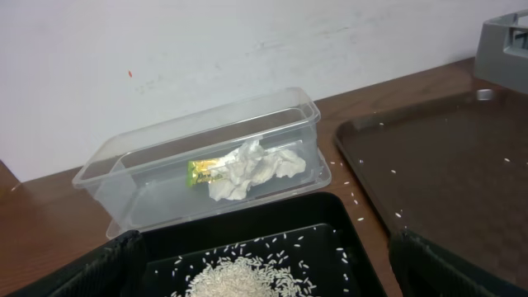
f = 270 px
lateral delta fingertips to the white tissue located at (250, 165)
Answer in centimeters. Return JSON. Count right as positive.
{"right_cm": -2.0}

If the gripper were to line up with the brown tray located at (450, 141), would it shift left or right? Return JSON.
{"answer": "right"}

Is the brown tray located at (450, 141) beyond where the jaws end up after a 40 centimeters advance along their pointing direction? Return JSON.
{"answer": false}

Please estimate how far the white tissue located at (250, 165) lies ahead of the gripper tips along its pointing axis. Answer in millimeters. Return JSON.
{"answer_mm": 235}

